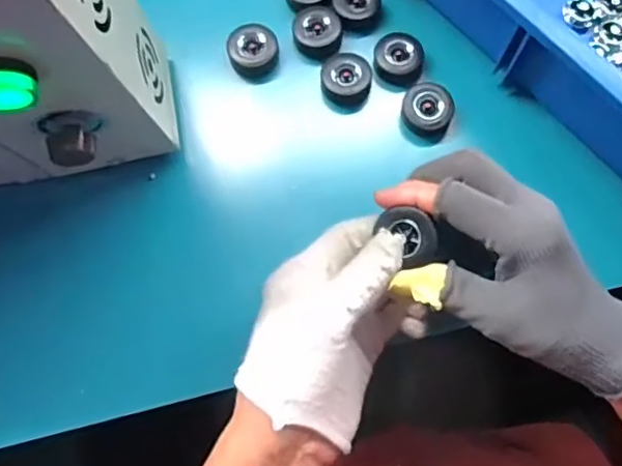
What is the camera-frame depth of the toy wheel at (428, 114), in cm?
43.5
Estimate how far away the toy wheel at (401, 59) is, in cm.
45.1
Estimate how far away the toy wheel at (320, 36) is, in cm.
45.4
